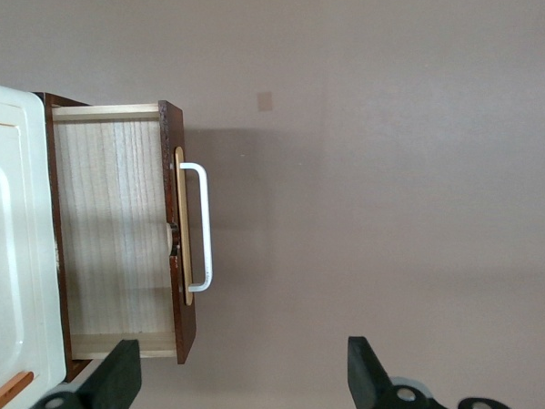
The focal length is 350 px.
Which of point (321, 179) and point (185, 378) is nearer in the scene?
point (321, 179)

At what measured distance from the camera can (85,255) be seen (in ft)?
1.510

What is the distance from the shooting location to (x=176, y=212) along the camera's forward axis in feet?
1.413

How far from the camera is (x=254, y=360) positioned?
636mm

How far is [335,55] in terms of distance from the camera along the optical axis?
55.5 centimetres

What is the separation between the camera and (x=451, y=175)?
1.881ft

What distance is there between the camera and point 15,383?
33.6cm

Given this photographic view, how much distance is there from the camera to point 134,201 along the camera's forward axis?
1.477ft

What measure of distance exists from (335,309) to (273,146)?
11.84 inches

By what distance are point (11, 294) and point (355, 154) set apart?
0.487 metres

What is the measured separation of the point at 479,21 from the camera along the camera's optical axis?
53.9 centimetres

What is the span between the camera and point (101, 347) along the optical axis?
0.462 meters

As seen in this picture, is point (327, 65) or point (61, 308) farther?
point (327, 65)

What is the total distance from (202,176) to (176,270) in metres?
0.119

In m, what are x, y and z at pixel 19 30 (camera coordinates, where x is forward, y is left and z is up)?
(0.572, 0.410, 0.282)

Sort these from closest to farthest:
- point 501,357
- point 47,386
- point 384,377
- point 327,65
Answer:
point 384,377 < point 47,386 < point 327,65 < point 501,357

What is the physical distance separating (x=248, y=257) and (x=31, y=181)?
342mm

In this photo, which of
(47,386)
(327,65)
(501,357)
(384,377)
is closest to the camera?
(384,377)

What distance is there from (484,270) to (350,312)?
0.769 ft

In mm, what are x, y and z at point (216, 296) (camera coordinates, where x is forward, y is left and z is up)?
(621, 100, -163)

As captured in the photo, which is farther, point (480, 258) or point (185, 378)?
point (185, 378)

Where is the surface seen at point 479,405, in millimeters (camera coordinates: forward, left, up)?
(97, -58, -56)

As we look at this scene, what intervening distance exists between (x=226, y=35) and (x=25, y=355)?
503 millimetres
